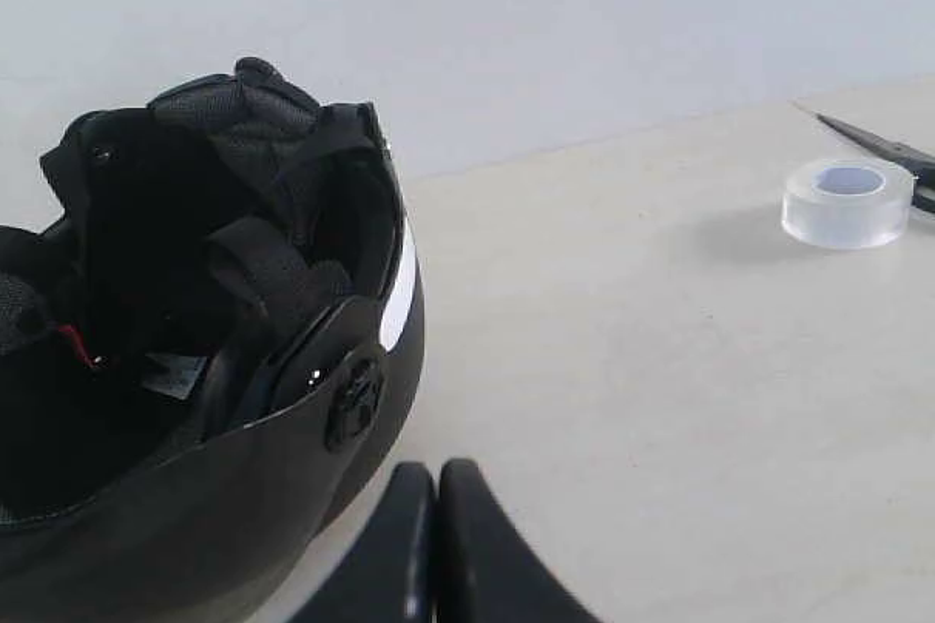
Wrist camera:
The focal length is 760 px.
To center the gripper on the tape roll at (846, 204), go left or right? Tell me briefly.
Horizontally, the tape roll at (846, 204) is offset from the gripper to the right.
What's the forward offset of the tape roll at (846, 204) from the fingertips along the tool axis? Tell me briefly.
The approach depth from the fingertips to the tape roll at (846, 204) is about 352mm.
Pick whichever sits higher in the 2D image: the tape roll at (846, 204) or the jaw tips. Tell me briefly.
In the 2D image, the tape roll at (846, 204) appears higher than the jaw tips.
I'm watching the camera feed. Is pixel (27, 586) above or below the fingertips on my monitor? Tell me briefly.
In the photo, pixel (27, 586) is below the fingertips.
